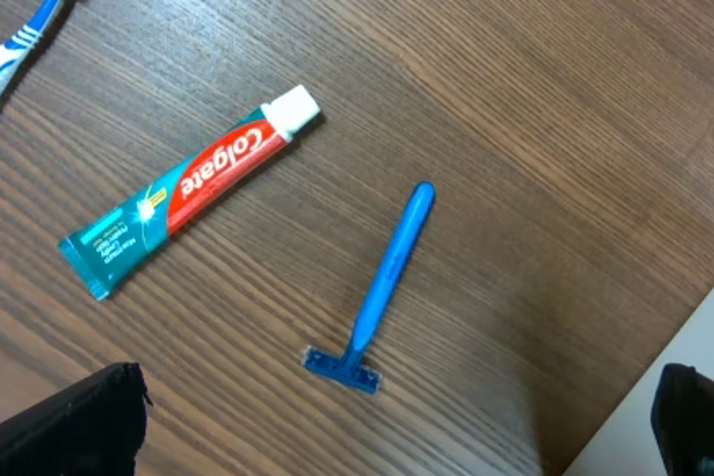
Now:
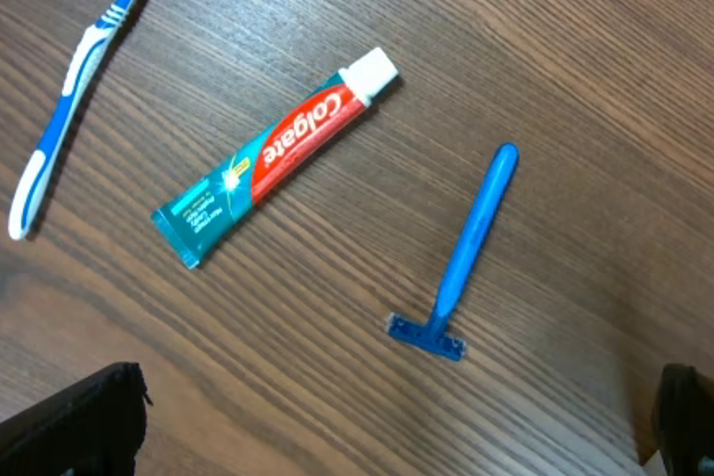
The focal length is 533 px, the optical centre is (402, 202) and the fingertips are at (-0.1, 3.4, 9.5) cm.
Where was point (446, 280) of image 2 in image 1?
[362, 313]
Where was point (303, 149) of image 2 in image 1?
[222, 182]
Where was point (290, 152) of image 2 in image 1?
[208, 185]
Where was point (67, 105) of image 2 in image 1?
out of view
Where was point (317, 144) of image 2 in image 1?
[237, 177]
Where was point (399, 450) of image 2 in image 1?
out of view
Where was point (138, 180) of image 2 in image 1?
[45, 207]
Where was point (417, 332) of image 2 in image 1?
[333, 365]
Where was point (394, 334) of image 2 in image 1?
[310, 367]
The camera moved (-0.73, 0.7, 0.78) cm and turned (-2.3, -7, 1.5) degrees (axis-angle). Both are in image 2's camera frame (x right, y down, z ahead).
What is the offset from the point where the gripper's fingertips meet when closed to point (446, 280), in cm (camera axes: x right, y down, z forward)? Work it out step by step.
Same point in image 1: (362, 313)
Lens distortion: small
Without the rotation = (362, 313) rotated by (2.3, 7, -1.5) degrees = (430, 291)
Disparity in x = 430 - 446 = -16 px
Pixels from centre = 430 - 402 = 28 px
Depth = (focal length * move right - pixels from centre * move ahead) / disparity = (533 * (-0.73) - 28 * 0.78) / (-16) = (-389.09 - 21.84) / (-16) = -410.93 / (-16) = 25.7 cm
Right of the camera = (x - centre x) * depth / focal length = (446 - 402) * 25.7 / 533 = 2.1 cm
Down from the camera = (y - centre y) * depth / focal length = (280 - 202) * 25.7 / 533 = 3.8 cm
Offset = (right, down, depth) - fingertips = (2.1, 3.8, 25.7) - (-0.1, 3.4, 9.5) = (2.2, 0.4, 16.2) cm
Between the fingers? no
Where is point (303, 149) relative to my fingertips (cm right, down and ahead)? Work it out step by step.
Same point in image 1: (222, 182)
Lens distortion: small
Without the rotation = (222, 182) rotated by (2.3, 7, -1.5) degrees = (291, 165)
Disparity in y = 165 - 149 = 16 px
Pixels from centre = 165 - 202 = -37 px
Depth = (focal length * move down - pixels from centre * move ahead) / disparity = (533 * 0.7 - (-37) * 0.78) / 16 = (373.1 - (-28.86)) / 16 = 401.96 / 16 = 25.1 cm
Right of the camera = (x - centre x) * depth / focal length = (303 - 402) * 25.1 / 533 = -4.7 cm
Down from the camera = (y - centre y) * depth / focal length = (149 - 202) * 25.1 / 533 = -2.5 cm
Offset = (right, down, depth) - fingertips = (-4.7, -2.5, 25.1) - (-0.1, 3.4, 9.5) = (-4.6, -5.9, 15.6) cm
Between the fingers? no
